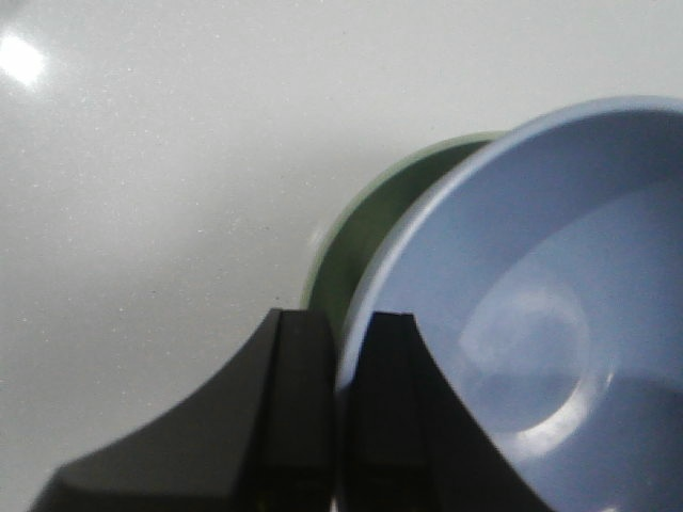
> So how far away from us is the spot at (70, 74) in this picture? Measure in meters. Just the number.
0.209
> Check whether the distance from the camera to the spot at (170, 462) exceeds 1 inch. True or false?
True.
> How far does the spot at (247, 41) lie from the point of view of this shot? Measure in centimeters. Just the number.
21.6
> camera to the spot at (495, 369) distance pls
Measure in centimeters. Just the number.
15.7
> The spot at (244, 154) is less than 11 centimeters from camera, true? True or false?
False.
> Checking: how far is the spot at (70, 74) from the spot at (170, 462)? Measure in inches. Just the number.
7.6
